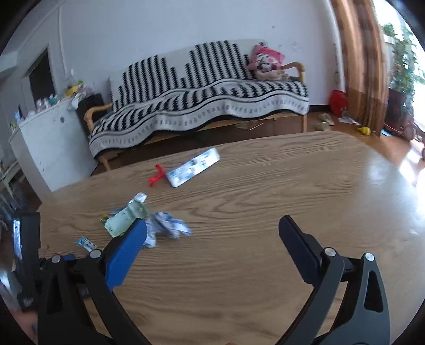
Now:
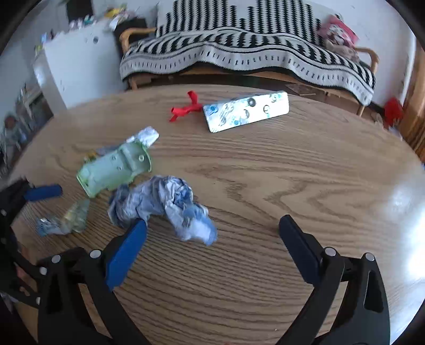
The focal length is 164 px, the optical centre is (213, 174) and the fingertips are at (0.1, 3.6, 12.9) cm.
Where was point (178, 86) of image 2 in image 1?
[146, 162]
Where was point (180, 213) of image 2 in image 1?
[170, 223]
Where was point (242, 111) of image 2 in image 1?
[189, 170]
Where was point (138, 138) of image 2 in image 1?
[135, 199]
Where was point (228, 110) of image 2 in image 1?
[180, 171]
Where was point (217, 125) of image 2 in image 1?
[177, 182]
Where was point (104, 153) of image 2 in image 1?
[115, 212]
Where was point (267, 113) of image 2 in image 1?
[204, 165]
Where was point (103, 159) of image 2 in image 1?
[117, 215]
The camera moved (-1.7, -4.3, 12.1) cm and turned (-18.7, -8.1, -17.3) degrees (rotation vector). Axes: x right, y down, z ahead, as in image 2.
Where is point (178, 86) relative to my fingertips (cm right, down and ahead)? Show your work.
Same point in image 1: (146, 162)
Lens distortion: too large to triangulate
Depth: about 27.7 cm
Right of the camera: about -6.7 cm
Down from the camera: about -16.8 cm
Offset = (right, down, depth) - fingertips = (-6.7, -16.8, 27.7) - (0.1, 3.6, 12.9) = (-6.8, -20.4, 14.8) cm
Between the fingers? no
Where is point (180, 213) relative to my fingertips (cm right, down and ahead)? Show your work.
Same point in image 1: (170, 223)
Lens distortion: small
Corrected for the turn = (170, 223) rotated by (18.7, 8.1, 17.3) degrees = (191, 158)
Parallax in y = 158 - 213 = -55 px
Pixels from centre = 158 - 174 = -16 px
Depth = (focal length * move down - pixels from centre * move ahead) / parallax = (164 * (-4.3) - (-16) * 12.1) / (-55) = (-705.2 - (-193.6)) / (-55) = -511.6 / (-55) = 9.3 cm
Right of the camera = (x - centre x) * depth / focal length = (180 - 213) * 9.3 / 164 = -1.9 cm
Down from the camera = (y - centre y) * depth / focal length = (213 - 174) * 9.3 / 164 = 2.2 cm
Offset = (right, down, depth) - fingertips = (-1.9, 2.2, 9.3) - (0.1, 3.6, 12.9) = (-2.0, -1.4, -3.6) cm
Between the fingers? no
